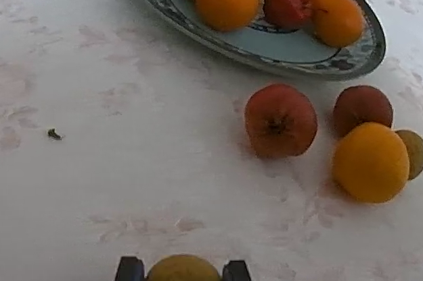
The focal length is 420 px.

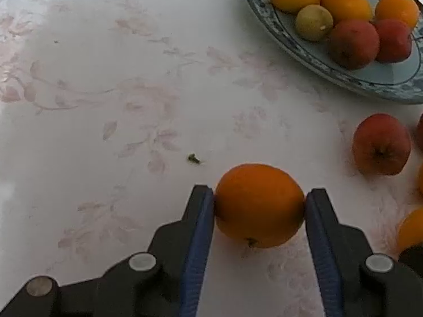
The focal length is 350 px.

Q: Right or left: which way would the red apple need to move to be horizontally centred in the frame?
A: left
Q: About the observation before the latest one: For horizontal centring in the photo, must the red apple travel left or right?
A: left
